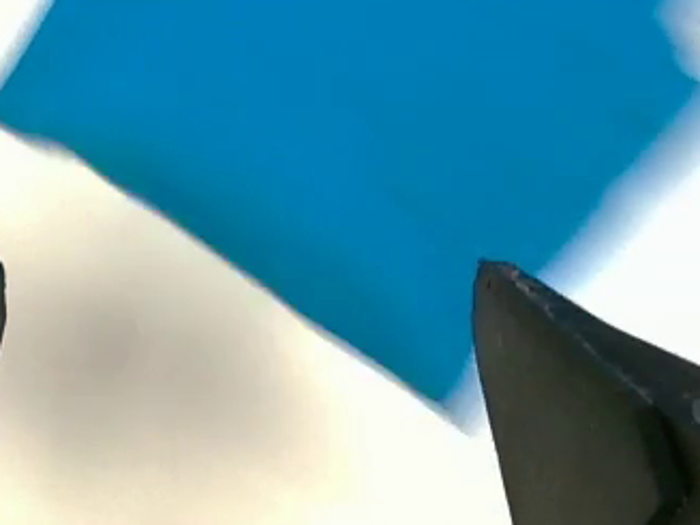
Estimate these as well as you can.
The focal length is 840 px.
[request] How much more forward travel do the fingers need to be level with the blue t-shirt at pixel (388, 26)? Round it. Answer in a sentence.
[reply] The forward offset of the blue t-shirt at pixel (388, 26) from the gripper's fingertips along the gripper's axis is 0.21 meters.
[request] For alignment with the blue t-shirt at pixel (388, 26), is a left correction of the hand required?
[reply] no
